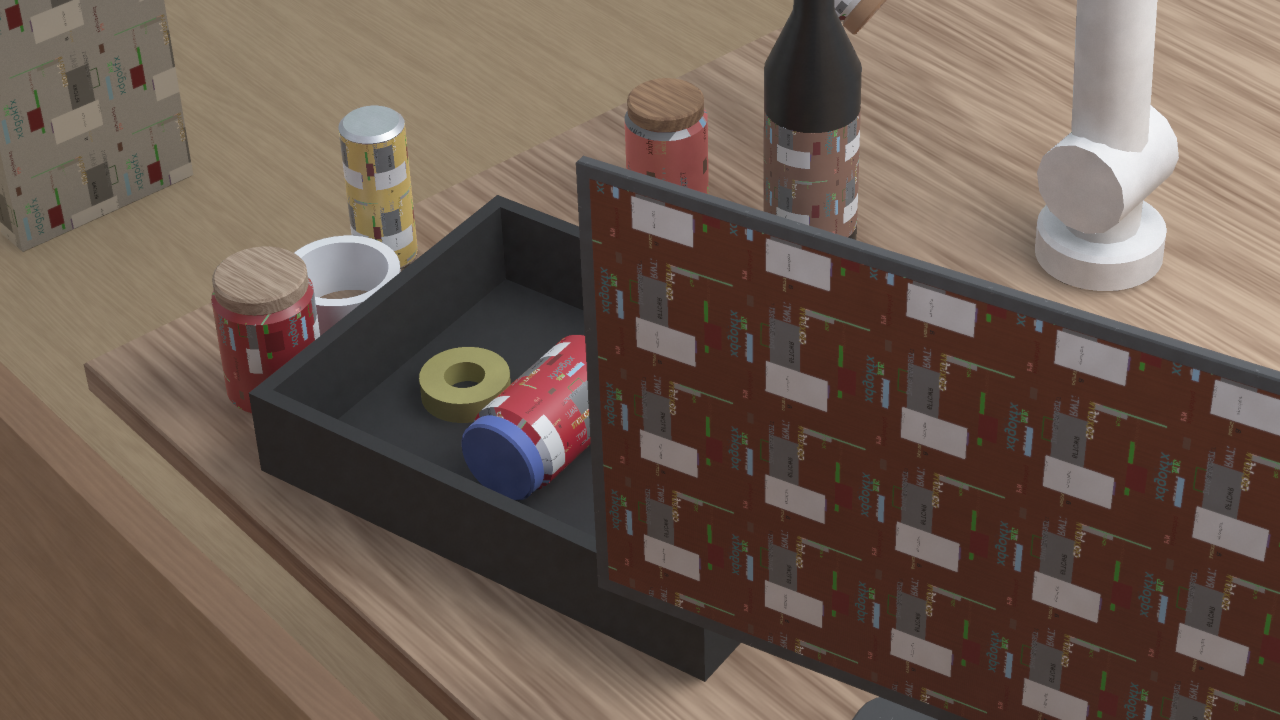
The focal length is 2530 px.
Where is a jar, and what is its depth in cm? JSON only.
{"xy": [261, 316], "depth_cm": 188.4}
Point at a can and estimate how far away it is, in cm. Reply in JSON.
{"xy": [379, 179], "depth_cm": 202.6}
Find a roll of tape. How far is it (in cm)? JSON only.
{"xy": [462, 370], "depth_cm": 196.2}
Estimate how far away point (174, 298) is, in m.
3.237
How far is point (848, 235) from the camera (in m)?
2.039
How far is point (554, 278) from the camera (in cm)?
203.4
